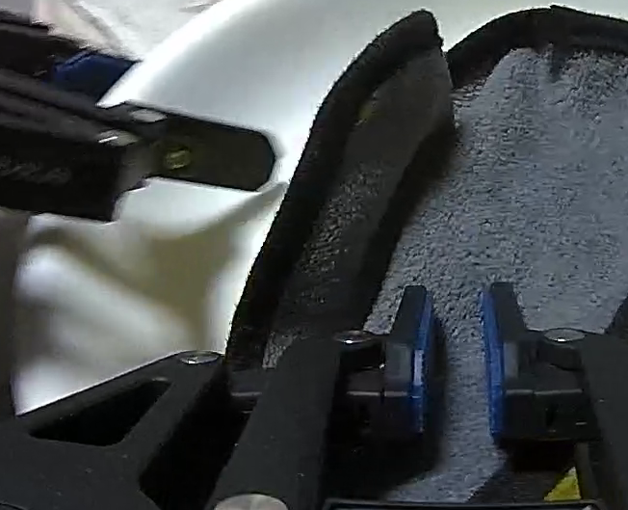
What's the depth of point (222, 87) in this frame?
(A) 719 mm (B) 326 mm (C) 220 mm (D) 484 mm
C
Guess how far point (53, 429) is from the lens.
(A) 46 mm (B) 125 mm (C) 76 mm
C
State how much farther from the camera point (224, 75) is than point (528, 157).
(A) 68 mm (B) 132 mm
A
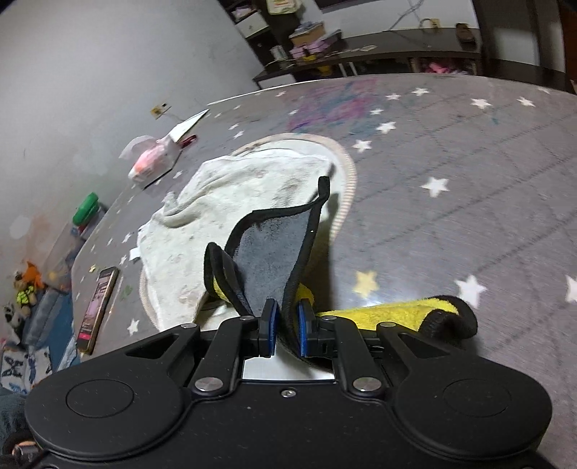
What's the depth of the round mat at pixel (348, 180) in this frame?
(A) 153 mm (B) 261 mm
B
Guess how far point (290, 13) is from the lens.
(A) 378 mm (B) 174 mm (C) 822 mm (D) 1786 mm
D
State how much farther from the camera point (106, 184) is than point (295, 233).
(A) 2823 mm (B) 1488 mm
B
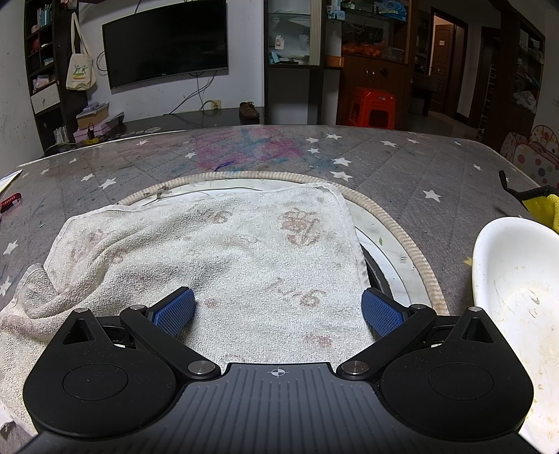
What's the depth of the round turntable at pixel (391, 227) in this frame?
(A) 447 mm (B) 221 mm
B
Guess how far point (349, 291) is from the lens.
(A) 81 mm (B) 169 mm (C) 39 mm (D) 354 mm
B
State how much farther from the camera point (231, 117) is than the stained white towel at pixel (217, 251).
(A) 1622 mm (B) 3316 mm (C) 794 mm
A
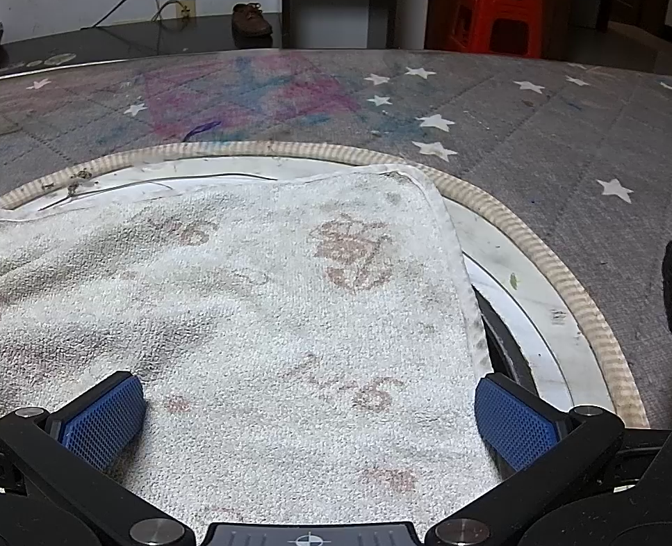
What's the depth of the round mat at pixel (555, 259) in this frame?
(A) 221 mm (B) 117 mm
A
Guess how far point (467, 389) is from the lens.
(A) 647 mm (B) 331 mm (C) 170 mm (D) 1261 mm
C
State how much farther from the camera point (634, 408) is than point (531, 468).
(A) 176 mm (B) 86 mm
B
